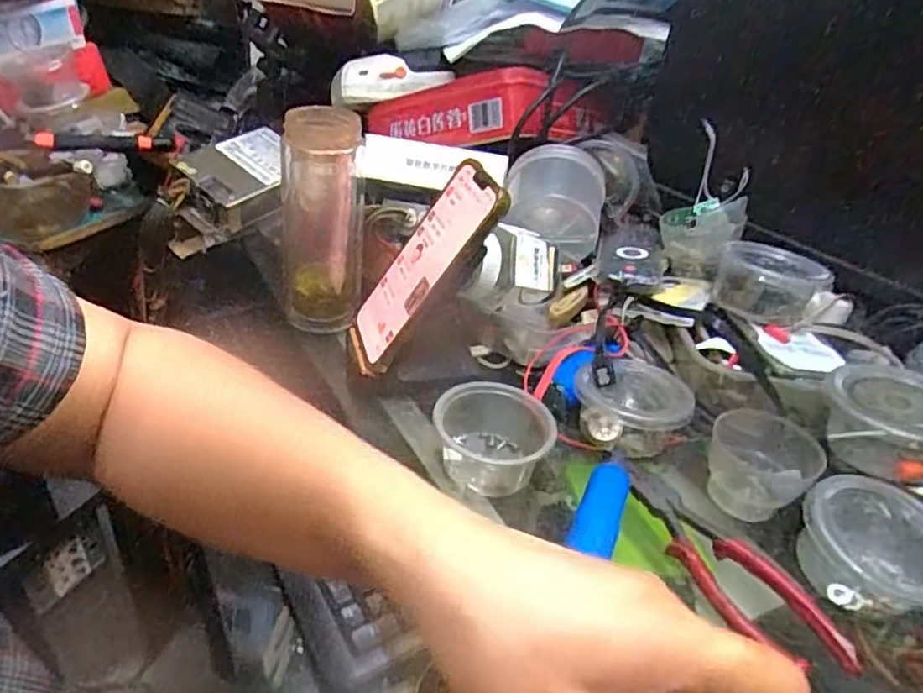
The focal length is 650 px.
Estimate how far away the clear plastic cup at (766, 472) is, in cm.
42.4
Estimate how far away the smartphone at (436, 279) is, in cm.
47.3
